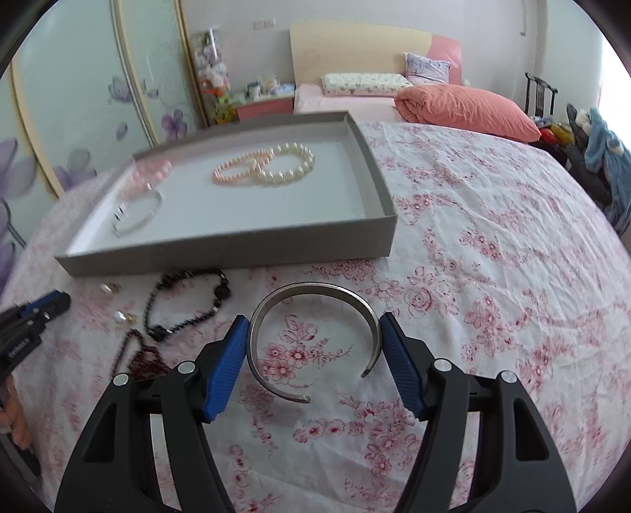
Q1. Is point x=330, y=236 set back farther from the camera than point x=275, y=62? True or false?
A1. False.

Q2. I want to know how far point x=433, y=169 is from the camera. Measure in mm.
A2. 224 mm.

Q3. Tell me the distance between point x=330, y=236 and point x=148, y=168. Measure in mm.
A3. 313 mm.

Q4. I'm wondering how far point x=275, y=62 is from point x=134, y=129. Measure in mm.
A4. 1260 mm.

